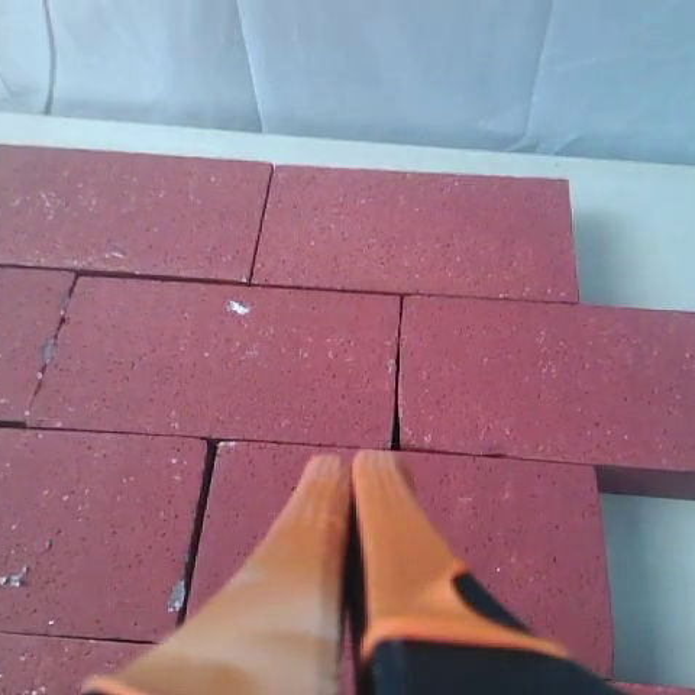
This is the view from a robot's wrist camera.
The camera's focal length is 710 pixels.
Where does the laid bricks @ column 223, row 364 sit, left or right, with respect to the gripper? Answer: Left
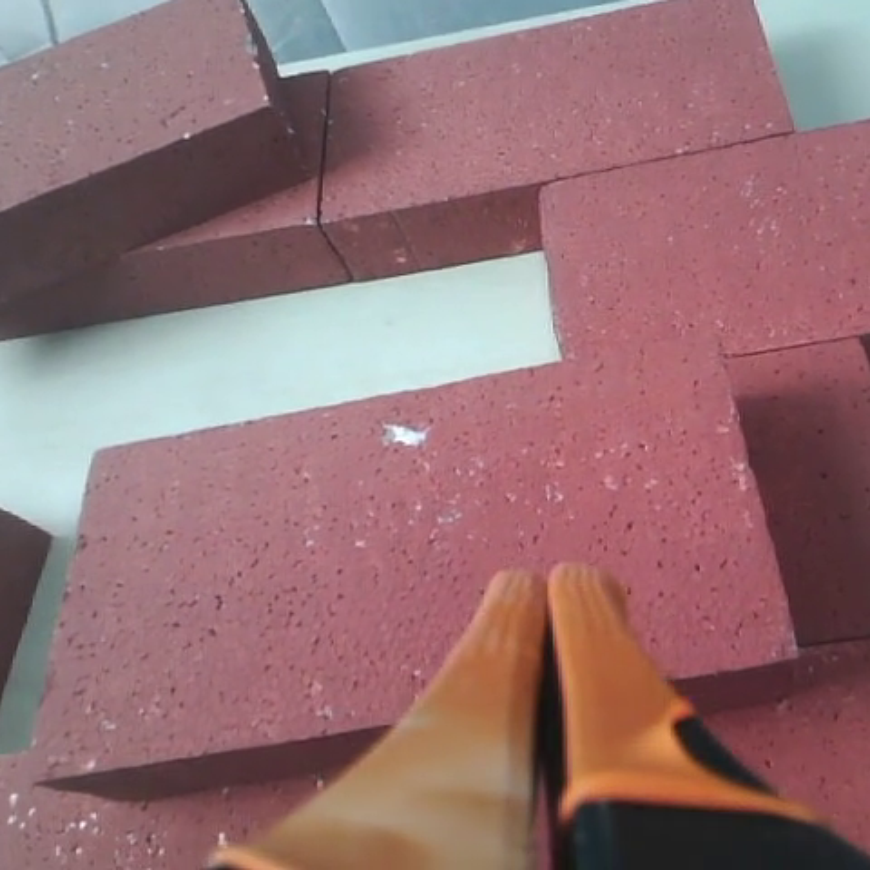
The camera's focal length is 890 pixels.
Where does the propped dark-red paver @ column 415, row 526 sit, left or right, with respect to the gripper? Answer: Left
